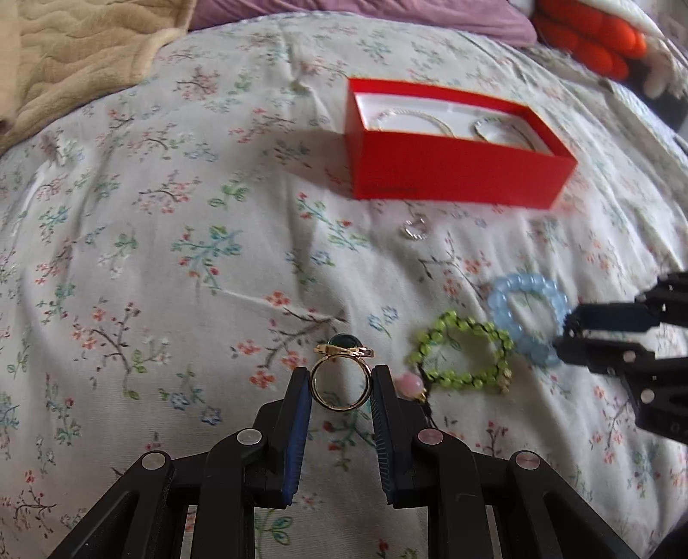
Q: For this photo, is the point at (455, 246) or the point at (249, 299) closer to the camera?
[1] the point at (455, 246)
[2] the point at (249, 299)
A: 2
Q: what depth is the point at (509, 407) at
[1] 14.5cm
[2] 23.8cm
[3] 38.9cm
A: 1
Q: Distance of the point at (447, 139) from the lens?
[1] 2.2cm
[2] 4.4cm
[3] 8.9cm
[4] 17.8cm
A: 4
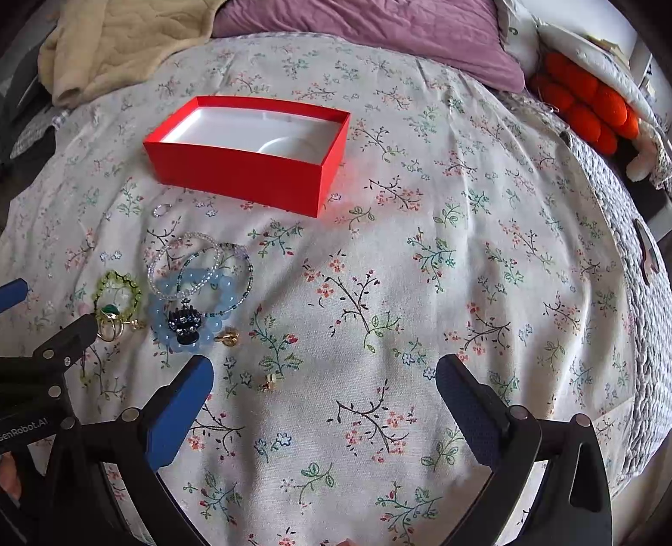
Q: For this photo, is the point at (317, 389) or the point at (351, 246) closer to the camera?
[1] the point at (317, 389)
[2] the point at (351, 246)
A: 1
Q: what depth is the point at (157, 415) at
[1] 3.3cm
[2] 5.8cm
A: 2
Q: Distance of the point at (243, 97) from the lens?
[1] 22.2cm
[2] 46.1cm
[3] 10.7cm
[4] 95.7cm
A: 1
